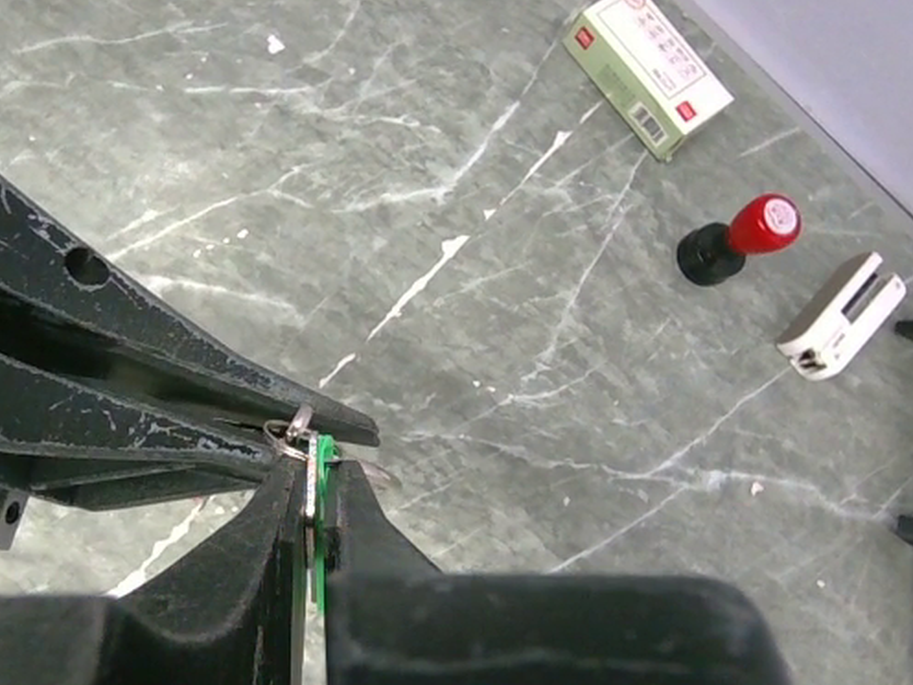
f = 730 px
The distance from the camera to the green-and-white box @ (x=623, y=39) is 0.49 m.
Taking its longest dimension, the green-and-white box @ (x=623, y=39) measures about 0.11 m.
